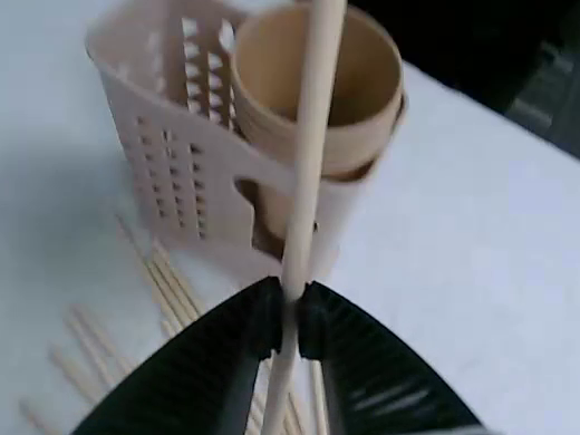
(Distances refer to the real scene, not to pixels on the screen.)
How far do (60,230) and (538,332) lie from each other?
1.186 ft

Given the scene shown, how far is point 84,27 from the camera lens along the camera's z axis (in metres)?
0.452

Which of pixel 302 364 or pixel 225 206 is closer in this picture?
pixel 225 206

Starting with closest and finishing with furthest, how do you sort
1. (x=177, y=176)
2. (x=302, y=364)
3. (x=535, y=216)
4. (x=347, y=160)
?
(x=347, y=160) → (x=177, y=176) → (x=302, y=364) → (x=535, y=216)

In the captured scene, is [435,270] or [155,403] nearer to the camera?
[155,403]

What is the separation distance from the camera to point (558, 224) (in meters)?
0.415

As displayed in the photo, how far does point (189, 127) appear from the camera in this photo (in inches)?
9.43

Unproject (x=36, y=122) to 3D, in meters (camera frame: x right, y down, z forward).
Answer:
(-0.196, -0.074, 0.408)

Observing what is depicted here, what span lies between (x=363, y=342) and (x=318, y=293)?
0.082 ft

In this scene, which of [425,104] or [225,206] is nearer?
[225,206]

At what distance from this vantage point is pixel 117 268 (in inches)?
14.37

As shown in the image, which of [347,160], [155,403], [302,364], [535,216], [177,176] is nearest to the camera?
[155,403]

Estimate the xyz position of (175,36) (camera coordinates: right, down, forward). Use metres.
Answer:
(-0.064, -0.102, 0.292)

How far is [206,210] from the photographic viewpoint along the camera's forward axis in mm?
301

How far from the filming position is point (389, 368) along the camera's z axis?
0.099 meters

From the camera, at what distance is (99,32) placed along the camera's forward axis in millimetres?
243

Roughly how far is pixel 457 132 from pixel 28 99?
359mm

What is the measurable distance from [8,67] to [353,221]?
304 mm

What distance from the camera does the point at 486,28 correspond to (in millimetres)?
654

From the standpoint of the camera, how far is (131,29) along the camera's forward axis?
0.862 feet

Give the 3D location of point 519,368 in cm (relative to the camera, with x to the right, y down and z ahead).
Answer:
(16.9, 11.1, 35.9)

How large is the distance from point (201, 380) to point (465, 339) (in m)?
0.311

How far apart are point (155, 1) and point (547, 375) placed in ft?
1.168
